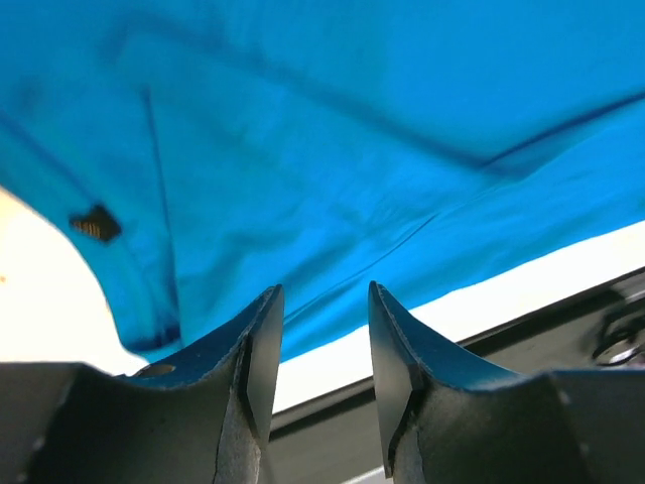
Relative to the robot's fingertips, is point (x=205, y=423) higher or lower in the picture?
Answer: lower
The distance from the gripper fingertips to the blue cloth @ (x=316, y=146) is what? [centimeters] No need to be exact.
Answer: around 8 cm
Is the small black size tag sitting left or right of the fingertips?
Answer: left
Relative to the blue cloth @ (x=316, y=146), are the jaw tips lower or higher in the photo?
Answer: lower
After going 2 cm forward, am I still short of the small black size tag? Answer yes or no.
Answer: yes
